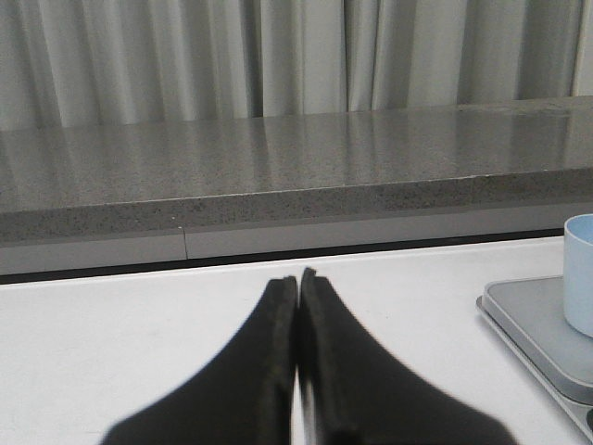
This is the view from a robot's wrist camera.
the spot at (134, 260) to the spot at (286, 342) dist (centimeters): 55.0
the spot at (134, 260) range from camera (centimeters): 59.5
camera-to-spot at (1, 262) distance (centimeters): 57.5
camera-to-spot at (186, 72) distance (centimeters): 109.6
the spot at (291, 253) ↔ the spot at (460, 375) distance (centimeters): 28.2
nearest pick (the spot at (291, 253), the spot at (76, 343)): spot at (76, 343)
